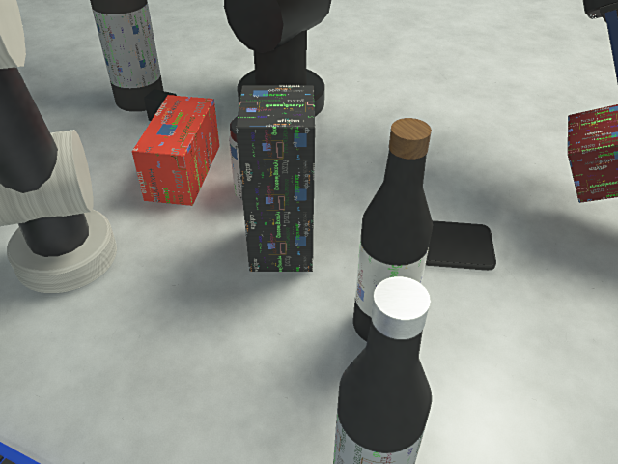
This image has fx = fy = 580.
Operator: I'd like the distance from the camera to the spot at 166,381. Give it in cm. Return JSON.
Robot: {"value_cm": 54}
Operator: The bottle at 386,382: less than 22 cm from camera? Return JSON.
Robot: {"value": false}
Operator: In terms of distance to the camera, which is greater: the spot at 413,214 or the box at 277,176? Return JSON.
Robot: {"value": "box at 277,176"}
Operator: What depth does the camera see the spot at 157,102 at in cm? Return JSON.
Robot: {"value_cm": 83}
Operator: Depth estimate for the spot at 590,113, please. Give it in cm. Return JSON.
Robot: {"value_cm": 64}
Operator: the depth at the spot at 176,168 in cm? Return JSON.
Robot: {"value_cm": 68}
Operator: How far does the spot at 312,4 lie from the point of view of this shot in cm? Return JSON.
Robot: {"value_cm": 77}
